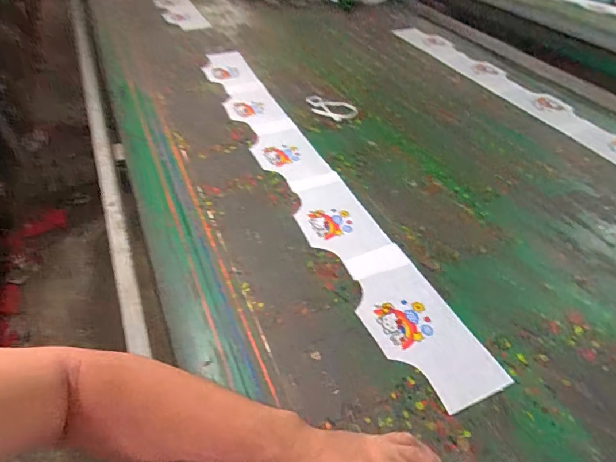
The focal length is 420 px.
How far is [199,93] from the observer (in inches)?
46.71

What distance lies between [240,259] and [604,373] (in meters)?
0.550

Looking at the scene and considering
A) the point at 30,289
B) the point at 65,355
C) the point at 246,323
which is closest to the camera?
the point at 65,355

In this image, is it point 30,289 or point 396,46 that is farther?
point 30,289

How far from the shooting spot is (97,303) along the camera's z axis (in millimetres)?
1951

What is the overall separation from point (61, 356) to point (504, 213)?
74.8 cm

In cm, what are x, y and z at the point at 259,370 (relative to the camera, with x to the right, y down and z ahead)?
(-6.6, 19.0, 57.2)

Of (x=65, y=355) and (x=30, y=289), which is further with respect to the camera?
(x=30, y=289)

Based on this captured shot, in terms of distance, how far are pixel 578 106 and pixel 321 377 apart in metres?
0.997

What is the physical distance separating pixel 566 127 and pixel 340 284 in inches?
29.36

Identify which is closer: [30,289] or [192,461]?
[192,461]

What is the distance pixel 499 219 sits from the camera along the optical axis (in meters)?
0.797

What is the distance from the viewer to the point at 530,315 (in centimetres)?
63.1

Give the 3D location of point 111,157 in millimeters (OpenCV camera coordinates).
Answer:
(-433, -161, 933)

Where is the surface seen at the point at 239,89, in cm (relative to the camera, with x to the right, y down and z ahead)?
(-18.5, -38.0, 114.0)

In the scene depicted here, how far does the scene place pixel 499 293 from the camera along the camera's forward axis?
0.663 metres

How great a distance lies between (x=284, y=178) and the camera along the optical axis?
87.0cm

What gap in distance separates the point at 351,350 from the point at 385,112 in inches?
25.18

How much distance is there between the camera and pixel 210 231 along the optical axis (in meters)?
0.753

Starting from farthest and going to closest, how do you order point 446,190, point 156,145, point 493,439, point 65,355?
1. point 156,145
2. point 446,190
3. point 493,439
4. point 65,355

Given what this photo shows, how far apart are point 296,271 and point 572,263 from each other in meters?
0.460

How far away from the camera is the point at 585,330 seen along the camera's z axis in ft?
2.024

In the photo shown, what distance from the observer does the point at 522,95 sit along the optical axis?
43.61 inches
